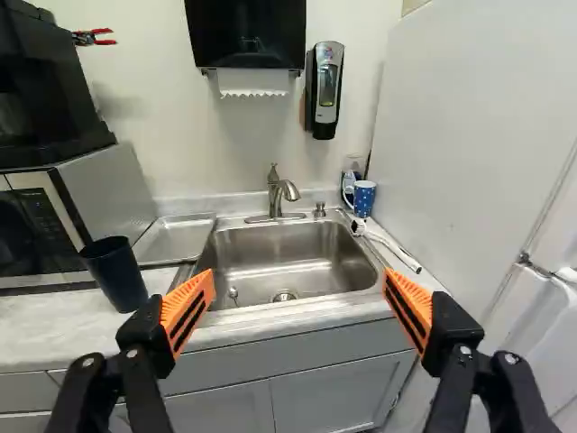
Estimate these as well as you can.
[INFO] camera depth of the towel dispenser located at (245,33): 19.1 inches
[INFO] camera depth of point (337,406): 25.4 inches
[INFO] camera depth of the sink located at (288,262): 34.2 inches
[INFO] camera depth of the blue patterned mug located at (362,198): 31.4 inches
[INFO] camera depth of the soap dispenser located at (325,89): 26.5 inches
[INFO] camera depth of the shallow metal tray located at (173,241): 28.3 inches
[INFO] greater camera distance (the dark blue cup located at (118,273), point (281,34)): point (281,34)
